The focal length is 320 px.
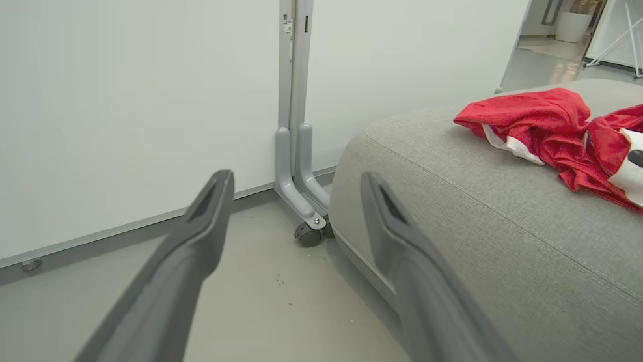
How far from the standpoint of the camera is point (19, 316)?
0.54m

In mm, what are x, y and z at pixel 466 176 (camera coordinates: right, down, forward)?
(201, -7, 466)

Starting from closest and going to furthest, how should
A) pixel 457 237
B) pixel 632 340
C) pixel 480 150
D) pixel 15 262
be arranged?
pixel 632 340 < pixel 457 237 < pixel 480 150 < pixel 15 262

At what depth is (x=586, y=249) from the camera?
0.36 meters

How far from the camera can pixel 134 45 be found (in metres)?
0.53

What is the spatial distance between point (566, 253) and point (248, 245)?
0.60 metres

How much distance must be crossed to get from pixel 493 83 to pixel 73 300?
59.30 inches

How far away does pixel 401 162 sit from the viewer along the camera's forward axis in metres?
0.53

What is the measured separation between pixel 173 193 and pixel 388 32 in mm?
696

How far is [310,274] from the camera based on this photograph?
0.72 m

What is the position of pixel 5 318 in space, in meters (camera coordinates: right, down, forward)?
(-0.596, 0.265, 0.534)

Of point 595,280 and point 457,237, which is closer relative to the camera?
point 595,280

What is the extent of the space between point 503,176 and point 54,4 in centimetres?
71.1

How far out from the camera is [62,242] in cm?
61.3

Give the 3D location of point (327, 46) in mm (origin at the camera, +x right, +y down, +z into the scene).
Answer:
(16, -330, 771)

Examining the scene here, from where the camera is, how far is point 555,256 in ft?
1.22

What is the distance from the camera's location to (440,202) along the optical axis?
18.33 inches

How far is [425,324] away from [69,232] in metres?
0.77

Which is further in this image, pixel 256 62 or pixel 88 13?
pixel 256 62

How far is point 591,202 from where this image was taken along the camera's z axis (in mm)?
406

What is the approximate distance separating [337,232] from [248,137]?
0.31 meters

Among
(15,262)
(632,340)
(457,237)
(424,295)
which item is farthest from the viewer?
(15,262)

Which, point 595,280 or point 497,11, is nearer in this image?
point 595,280
